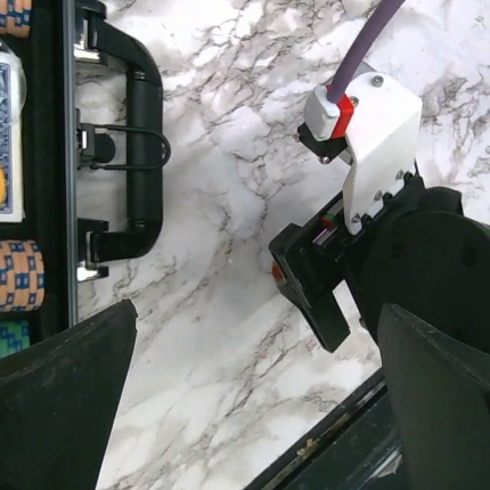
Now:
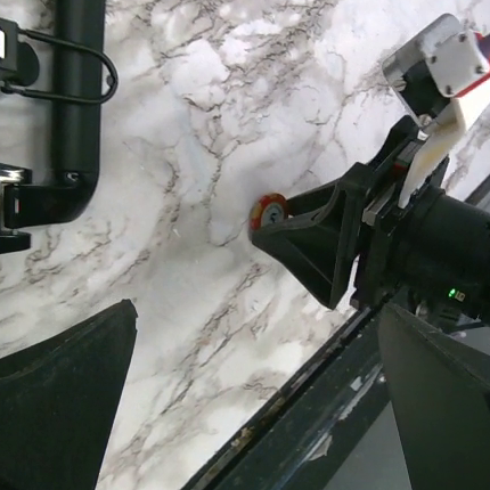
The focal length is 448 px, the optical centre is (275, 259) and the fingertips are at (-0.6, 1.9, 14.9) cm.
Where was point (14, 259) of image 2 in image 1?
[104, 286]
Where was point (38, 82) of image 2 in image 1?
[115, 159]
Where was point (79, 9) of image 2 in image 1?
[141, 104]
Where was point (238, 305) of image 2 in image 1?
[292, 324]
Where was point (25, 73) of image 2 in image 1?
[104, 154]
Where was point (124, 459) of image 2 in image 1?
[195, 452]
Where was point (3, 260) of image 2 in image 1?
[97, 287]
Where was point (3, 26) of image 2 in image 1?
[85, 127]
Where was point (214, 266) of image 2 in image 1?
[267, 290]
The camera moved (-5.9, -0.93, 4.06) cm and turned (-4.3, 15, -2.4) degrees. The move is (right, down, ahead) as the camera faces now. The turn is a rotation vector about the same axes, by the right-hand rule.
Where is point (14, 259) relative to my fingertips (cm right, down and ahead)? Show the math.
In image 1: (104, 286)
Lens distortion: small
With the camera's turn undone = (104, 286) rotated by (4.3, -15, 2.4) degrees = (-49, 243)
Parallax in x = -49 − 14 = -63 px
Pixels from centre = -49 − 275 = -324 px
Depth = (focal length × move right − pixels from centre × move ahead) / parallax = (448 × (-5.9) − (-324) × 4.06) / (-63) = (-2643.2 − (-1315.44)) / (-63) = -1327.76 / (-63) = 21.1 cm
Right of the camera ≈ -12.5 cm
Down from the camera ≈ 0.0 cm
Offset = (right, down, depth) − fingertips = (-12.5, 0.0, 21.1) − (-0.6, 1.9, 14.9) = (-11.9, -1.9, 6.2) cm
Between the fingers? no
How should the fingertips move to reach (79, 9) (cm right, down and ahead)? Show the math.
In image 1: (141, 104)
Lens distortion: small
With the camera's turn undone = (141, 104) rotated by (4.3, -15, 2.4) degrees = (1, 33)
Parallax in x = 1 − 79 = -78 px
Pixels from centre = 1 − 275 = -274 px
Depth = (focal length × move right − pixels from centre × move ahead) / parallax = (448 × (-5.9) − (-274) × 4.06) / (-78) = (-2643.2 − (-1112.44)) / (-78) = -1530.76 / (-78) = 19.6 cm
Right of the camera ≈ -8.7 cm
Down from the camera ≈ -11.1 cm
Offset = (right, down, depth) − fingertips = (-8.7, -11.1, 19.6) − (-0.6, 1.9, 14.9) = (-8.1, -13.0, 4.7) cm
Between the fingers? no
